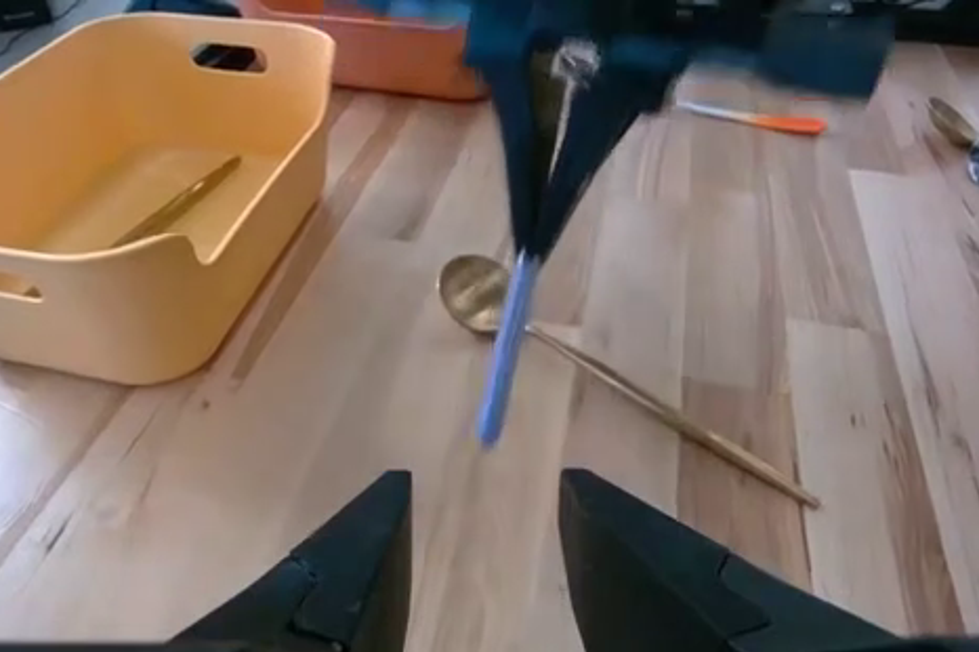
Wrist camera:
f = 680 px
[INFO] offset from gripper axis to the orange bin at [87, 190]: 0.200 meters left, 0.029 meters up.
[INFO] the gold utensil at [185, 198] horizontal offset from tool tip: 0.144 meters left.
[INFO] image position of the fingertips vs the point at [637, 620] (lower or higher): Higher.
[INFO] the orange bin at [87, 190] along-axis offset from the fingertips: 0.290 meters.
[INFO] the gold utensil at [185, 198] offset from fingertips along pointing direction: 0.287 meters.
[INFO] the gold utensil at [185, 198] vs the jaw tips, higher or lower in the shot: Higher.
